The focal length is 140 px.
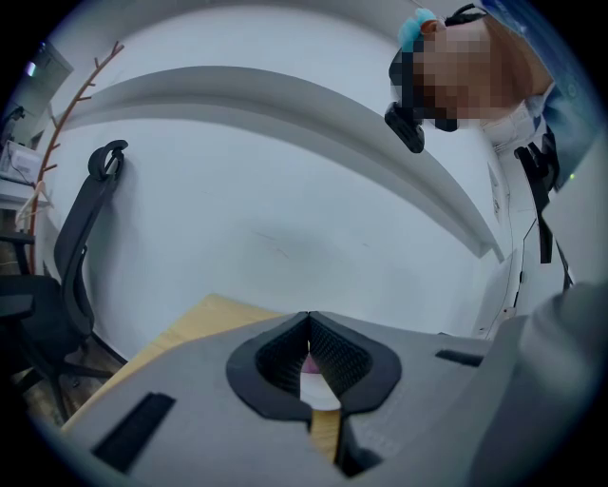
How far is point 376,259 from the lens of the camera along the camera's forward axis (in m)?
0.562

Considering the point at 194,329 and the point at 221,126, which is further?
the point at 221,126

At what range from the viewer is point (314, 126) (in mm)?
495

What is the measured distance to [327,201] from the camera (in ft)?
1.684

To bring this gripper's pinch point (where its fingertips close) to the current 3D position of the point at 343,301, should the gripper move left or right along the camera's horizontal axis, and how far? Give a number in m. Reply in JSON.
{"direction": "right", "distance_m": 0.152}

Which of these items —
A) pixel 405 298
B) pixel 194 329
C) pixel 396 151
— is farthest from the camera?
pixel 405 298

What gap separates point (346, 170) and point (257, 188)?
349mm

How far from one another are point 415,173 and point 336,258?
61.1 centimetres

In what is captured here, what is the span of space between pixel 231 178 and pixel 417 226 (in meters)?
0.856

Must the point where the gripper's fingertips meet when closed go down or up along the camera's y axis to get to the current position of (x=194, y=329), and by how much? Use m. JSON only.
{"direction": "down", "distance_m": 0.138}

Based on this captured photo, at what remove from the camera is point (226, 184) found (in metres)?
0.442

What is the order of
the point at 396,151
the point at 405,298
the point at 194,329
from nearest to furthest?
1. the point at 194,329
2. the point at 396,151
3. the point at 405,298

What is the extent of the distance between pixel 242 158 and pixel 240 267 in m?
0.388

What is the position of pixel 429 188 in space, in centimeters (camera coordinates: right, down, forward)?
(71.2, -30.5, 62.4)

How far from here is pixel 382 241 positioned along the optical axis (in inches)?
22.28

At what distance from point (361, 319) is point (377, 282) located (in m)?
0.174

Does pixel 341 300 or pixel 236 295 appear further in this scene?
pixel 341 300

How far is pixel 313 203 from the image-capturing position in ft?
1.650

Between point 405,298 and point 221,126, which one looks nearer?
point 221,126

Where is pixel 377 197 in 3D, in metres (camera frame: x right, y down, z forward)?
(0.317, -0.195, 0.557)

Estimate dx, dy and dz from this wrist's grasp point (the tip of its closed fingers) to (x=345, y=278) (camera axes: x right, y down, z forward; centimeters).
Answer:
(15.5, 8.4, 42.5)

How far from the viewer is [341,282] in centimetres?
53.3

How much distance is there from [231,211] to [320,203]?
314 millimetres

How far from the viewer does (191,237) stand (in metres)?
0.423

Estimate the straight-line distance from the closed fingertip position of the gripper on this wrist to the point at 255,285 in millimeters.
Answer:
412

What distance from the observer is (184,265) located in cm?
41.9

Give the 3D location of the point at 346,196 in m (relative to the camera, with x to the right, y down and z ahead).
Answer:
(0.167, -0.180, 0.528)
